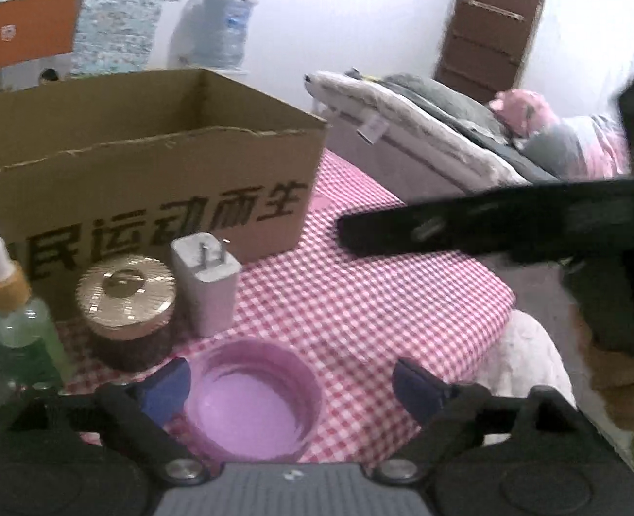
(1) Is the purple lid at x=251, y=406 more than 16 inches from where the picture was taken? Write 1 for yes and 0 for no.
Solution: 0
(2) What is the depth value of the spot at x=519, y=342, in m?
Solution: 0.291
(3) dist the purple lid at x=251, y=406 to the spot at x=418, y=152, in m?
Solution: 0.612
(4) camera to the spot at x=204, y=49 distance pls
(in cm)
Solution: 150.9
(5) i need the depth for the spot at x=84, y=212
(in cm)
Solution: 16.2
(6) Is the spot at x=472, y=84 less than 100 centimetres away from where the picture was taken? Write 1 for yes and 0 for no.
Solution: 0
